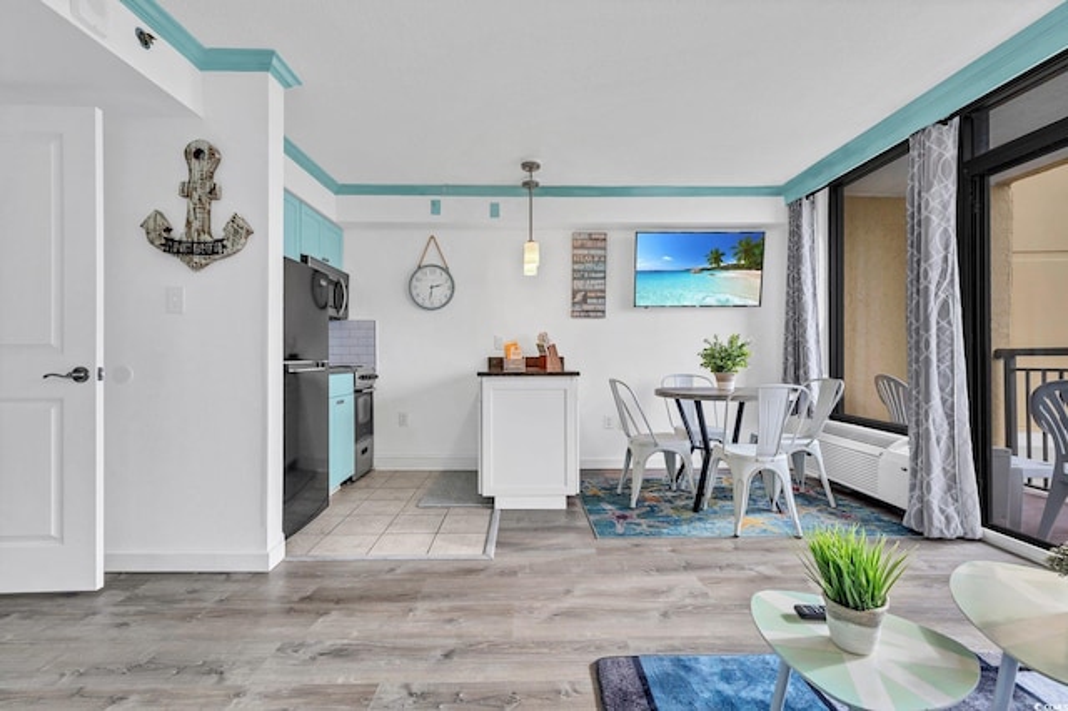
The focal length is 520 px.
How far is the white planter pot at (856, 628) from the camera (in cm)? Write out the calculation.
Opposite edges: (824, 608), (887, 608)
Real span ≈ 14.4 cm
Apparent span = 887 - 824 = 63 px
Distance = focal length * real span / apparent span = 520 * 14.4 / 63 = 118.9 cm
